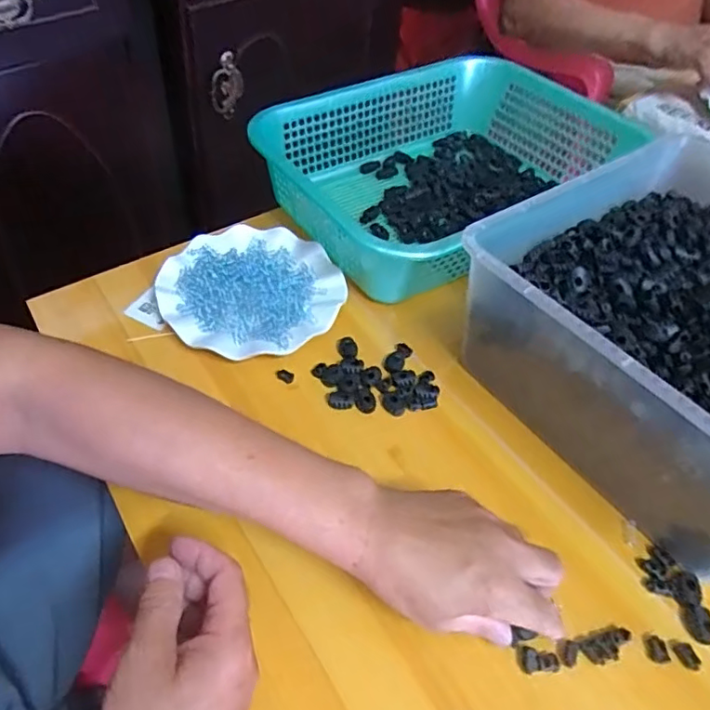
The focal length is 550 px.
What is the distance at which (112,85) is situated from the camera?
0.633 metres

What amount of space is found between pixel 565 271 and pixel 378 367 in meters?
0.179

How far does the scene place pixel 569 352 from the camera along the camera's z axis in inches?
17.15

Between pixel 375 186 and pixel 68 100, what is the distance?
15.38 inches

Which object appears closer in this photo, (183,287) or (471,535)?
(471,535)

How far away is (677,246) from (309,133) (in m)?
0.399

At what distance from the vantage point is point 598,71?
951 millimetres

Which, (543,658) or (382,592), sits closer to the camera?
(382,592)

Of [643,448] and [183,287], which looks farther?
[183,287]

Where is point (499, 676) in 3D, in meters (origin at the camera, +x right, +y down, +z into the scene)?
(0.086, 0.203, 0.383)

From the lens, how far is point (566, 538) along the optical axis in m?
0.451

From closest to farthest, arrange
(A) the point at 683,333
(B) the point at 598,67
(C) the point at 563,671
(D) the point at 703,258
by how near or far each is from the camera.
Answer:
(C) the point at 563,671 < (A) the point at 683,333 < (D) the point at 703,258 < (B) the point at 598,67

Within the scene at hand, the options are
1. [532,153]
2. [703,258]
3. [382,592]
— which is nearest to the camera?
[382,592]

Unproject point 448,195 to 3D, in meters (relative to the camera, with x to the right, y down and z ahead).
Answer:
(0.105, -0.199, 0.702)

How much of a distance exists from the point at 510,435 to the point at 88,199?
0.595 meters

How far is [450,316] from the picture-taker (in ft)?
1.981

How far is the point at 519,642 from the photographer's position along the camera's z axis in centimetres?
39.4

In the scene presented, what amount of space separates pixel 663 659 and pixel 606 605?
1.57 inches

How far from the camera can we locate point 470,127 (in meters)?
0.802

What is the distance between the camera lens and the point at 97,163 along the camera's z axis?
67.8 cm

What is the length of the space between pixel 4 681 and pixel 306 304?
0.396 m

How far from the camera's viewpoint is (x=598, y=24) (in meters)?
0.909

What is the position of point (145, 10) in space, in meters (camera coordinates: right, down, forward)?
(-0.249, -0.406, 0.600)
